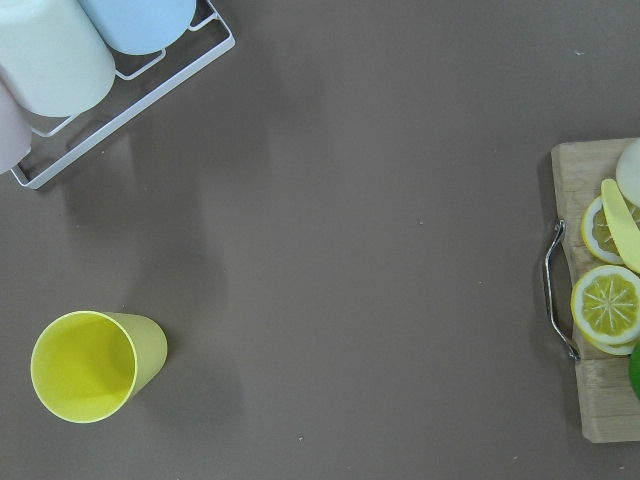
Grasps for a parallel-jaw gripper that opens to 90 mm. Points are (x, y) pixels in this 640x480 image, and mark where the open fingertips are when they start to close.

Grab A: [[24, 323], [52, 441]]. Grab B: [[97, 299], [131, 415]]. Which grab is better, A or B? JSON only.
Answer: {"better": "B", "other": "misses"}

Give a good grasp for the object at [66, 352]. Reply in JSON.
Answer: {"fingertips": [[88, 301], [121, 418]]}

